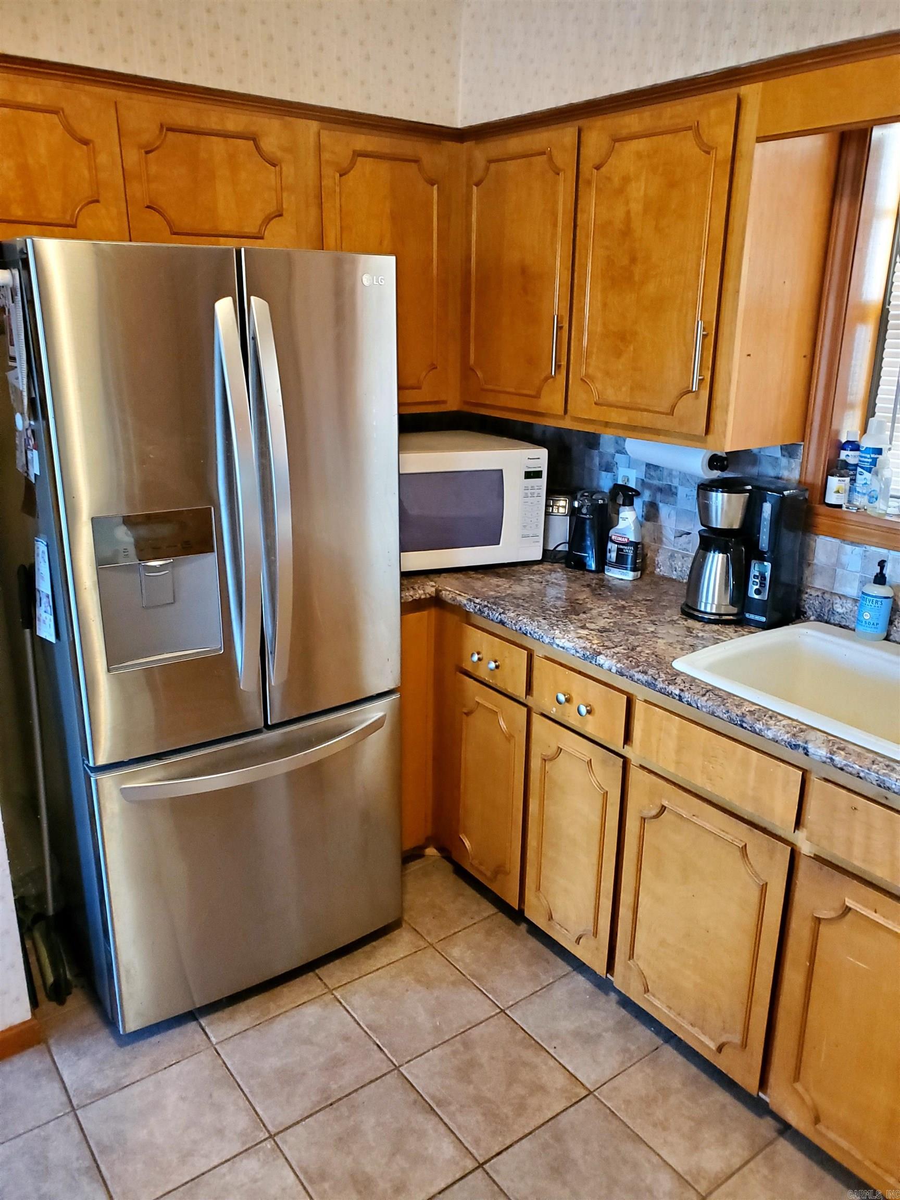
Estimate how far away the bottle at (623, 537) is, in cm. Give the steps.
Edge pixels: (628, 486), (622, 579)
Real size ≈ 26.7 cm
Apparent size = √((628 - 622)² + (579 - 486)²) = 93 px
Focal length ≈ 900 px
Depth = focal length × real size / apparent size = 900 × 26.7 / 93 = 258.4 cm
